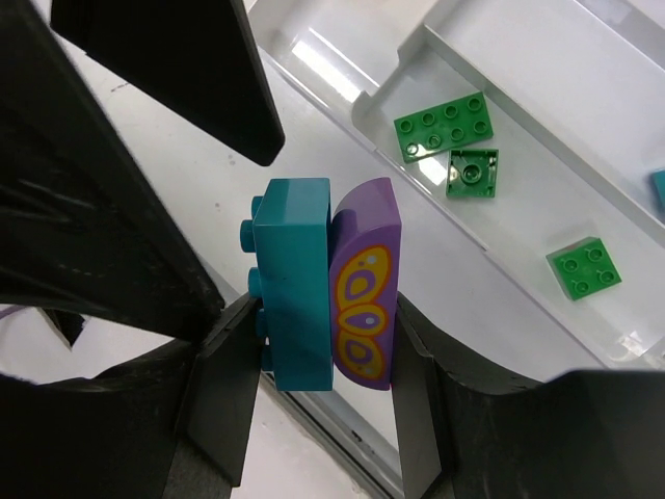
Operator: Compare pixel (x=553, y=101) with pixel (x=302, y=379): which one is closer to the camera?
Robot: Pixel (x=302, y=379)
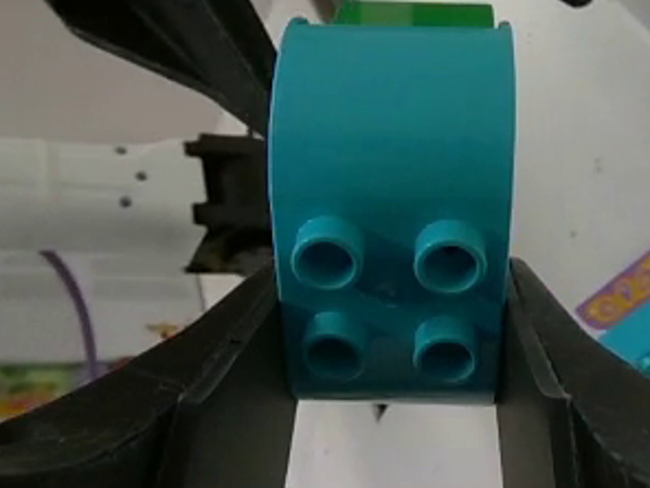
Operator: Compare pixel (x=42, y=148) with pixel (x=317, y=29): which one is closer to the camera?
Robot: Pixel (x=317, y=29)
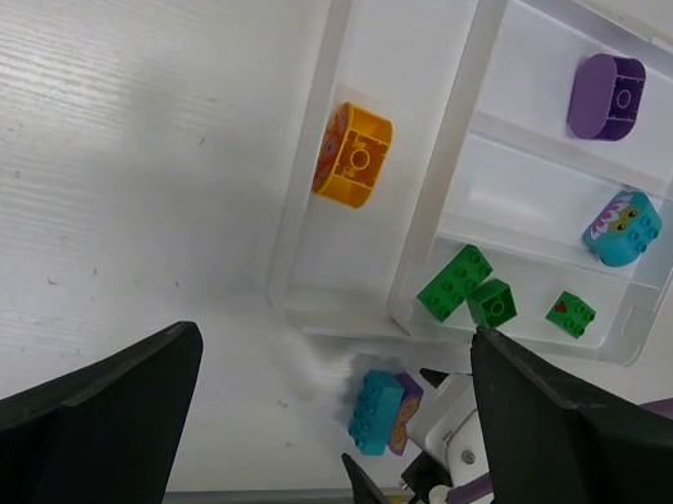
Operator: Compare pixel (x=367, y=314) with pixel (x=37, y=167): which one is closer to the camera?
Robot: Pixel (x=37, y=167)
